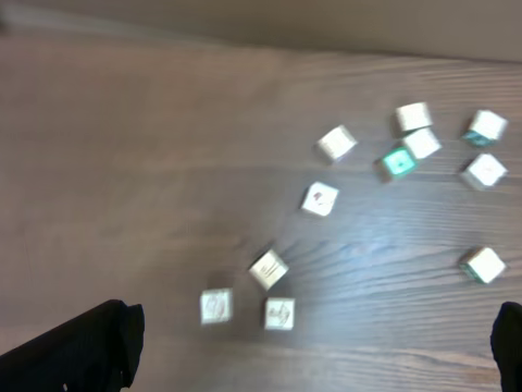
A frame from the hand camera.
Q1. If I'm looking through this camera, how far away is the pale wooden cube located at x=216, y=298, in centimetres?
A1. From the viewpoint of this photo, the pale wooden cube located at x=216, y=298 is 38.5 centimetres away.

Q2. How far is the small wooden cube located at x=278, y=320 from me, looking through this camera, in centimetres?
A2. In this image, the depth of the small wooden cube located at x=278, y=320 is roughly 38.2 centimetres.

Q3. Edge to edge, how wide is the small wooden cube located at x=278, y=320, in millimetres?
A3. The small wooden cube located at x=278, y=320 is approximately 31 millimetres in width.

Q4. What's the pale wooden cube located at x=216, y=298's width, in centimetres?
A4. The width of the pale wooden cube located at x=216, y=298 is 3.4 centimetres.

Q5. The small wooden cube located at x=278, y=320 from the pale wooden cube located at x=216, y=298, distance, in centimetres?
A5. Between the small wooden cube located at x=278, y=320 and the pale wooden cube located at x=216, y=298, the distance is 7.1 centimetres.

